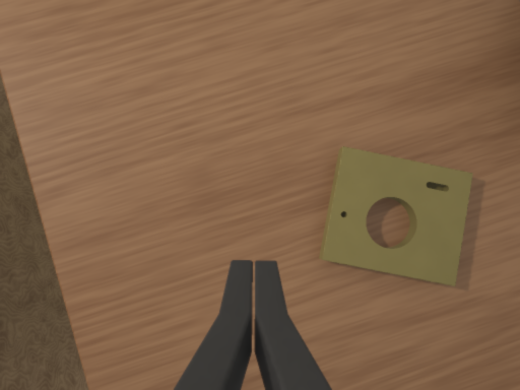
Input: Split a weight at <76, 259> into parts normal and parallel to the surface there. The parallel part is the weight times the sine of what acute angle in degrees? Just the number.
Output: 0
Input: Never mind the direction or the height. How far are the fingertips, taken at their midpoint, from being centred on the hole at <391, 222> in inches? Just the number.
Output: 4.4
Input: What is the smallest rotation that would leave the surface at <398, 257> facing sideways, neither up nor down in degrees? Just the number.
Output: 90
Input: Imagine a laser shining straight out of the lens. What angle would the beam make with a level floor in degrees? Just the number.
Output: 85
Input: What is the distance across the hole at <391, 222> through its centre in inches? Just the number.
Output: 1.6
